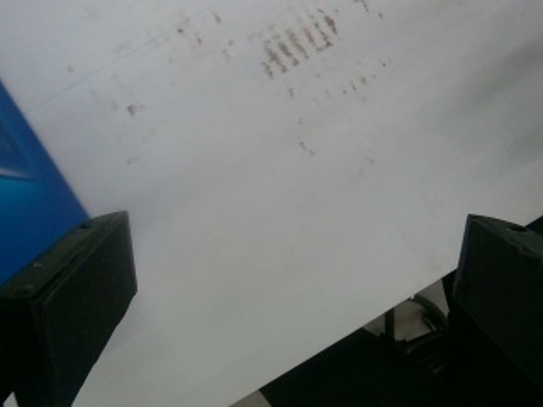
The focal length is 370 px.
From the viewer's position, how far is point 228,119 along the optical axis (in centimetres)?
30.5

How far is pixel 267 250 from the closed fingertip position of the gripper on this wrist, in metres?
0.202

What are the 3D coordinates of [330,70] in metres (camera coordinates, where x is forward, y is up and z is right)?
(0.313, 0.112, 0.049)

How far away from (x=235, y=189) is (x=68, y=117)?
14.7 centimetres

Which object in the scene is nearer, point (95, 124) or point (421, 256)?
point (95, 124)

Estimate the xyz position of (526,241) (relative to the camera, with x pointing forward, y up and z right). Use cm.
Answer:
(7.8, -0.8, 5.3)

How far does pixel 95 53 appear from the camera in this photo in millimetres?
291

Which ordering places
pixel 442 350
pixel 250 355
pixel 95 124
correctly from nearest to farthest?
pixel 95 124, pixel 250 355, pixel 442 350

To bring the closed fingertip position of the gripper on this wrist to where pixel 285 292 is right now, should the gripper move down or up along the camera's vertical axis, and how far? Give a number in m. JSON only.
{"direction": "down", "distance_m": 0.069}

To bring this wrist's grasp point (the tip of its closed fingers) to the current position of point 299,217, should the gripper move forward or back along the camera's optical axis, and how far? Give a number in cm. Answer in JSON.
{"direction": "forward", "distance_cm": 20.1}

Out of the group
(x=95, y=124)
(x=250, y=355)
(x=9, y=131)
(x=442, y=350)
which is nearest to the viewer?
(x=9, y=131)

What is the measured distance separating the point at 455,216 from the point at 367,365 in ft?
0.846

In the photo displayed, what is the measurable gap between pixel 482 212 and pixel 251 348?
0.236 metres

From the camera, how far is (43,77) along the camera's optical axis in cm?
28.8

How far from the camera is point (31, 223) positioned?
8.45 inches

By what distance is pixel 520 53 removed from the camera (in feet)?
1.087

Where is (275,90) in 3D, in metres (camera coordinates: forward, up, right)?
(0.308, 0.094, 0.003)

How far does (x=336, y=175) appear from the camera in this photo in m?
0.317

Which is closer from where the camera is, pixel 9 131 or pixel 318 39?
pixel 9 131

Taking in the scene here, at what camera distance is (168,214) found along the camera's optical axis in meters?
0.303

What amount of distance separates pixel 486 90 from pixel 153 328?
0.354 metres

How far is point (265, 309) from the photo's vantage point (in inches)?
12.40

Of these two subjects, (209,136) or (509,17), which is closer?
(209,136)

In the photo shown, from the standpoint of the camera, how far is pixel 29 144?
26.8 cm

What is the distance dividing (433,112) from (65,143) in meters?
0.312

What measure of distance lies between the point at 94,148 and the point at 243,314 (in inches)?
7.31

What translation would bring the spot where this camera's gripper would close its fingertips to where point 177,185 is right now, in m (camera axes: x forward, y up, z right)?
(0.189, 0.022, -0.083)
